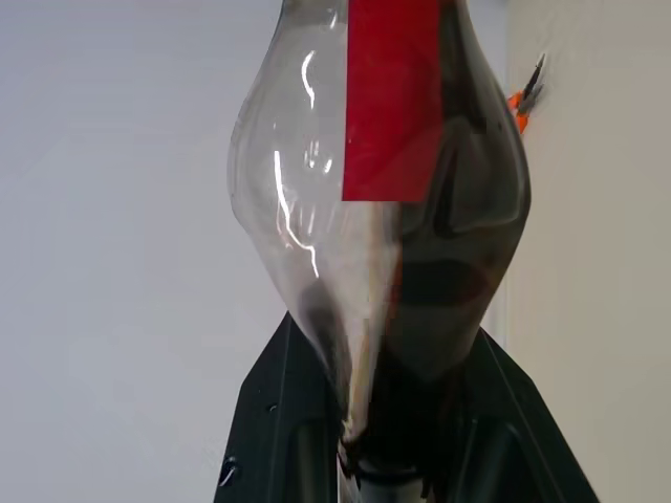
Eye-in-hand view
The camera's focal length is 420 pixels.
Query: If I'm looking through this camera, how far away is point column 278, row 396?
Result: Approx. 6.3 cm
Query: How far off is point column 298, row 395 from whoever took this picture?
Result: Approx. 6.2 cm
Query: Report the depth value at point column 501, row 104.
Result: Approx. 7.4 cm
Query: How far away does point column 475, row 410 sit from the point where this was shot?
Result: Approx. 6.3 cm
Query: Point column 265, row 387 — depth?
Result: Approx. 6.5 cm
Query: Tell me the distance between the camera and point column 499, row 406.
Result: Approx. 6.4 cm
Query: Depth estimate for point column 296, row 392, please.
Result: Approx. 6.3 cm
